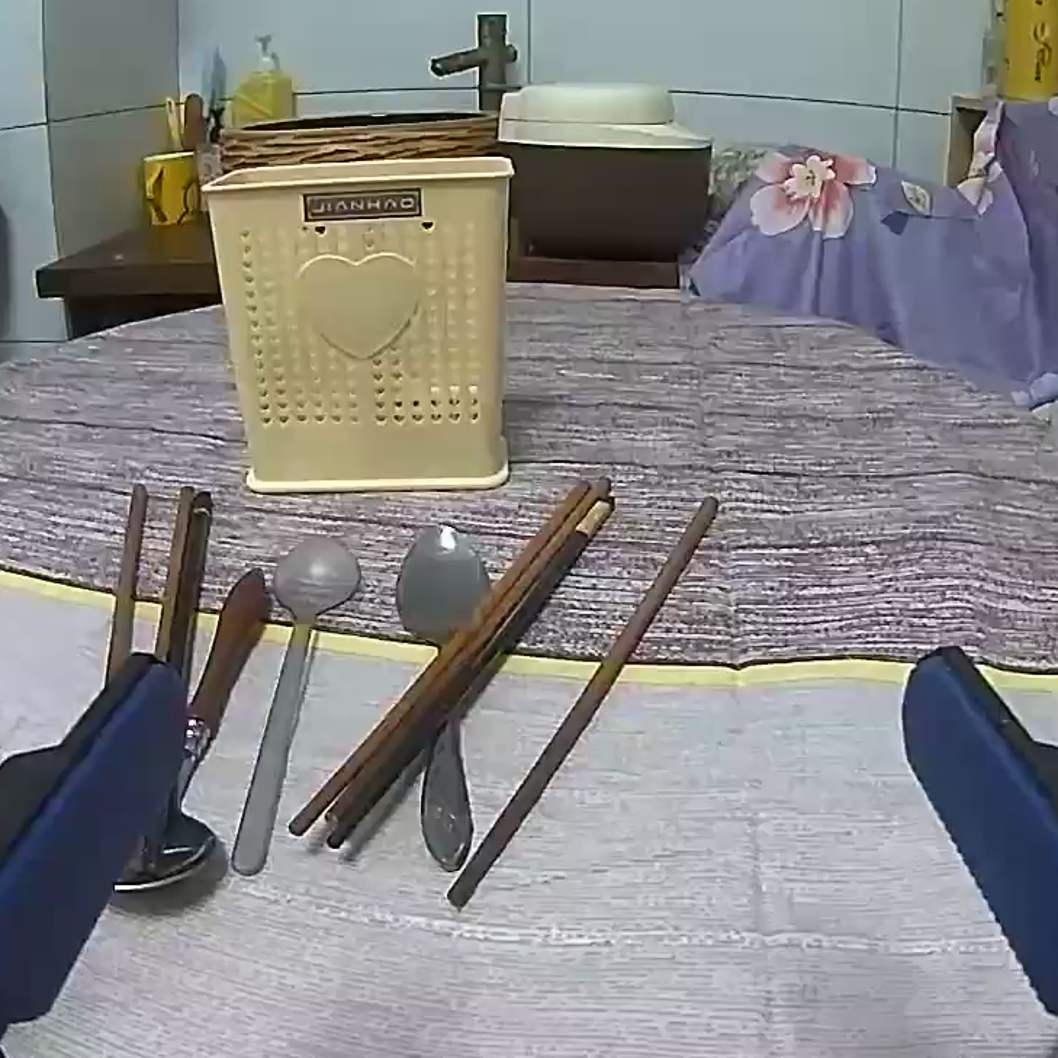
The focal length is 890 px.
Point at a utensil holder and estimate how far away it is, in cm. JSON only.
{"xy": [360, 324], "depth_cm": 40.9}
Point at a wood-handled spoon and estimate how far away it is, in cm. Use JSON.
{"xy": [215, 671], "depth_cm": 29.5}
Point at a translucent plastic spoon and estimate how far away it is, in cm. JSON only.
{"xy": [293, 685], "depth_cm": 29.8}
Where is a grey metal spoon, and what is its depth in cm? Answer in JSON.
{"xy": [439, 611], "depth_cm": 33.0}
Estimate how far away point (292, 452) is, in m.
0.43
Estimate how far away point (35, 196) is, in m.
1.04
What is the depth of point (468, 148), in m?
1.03
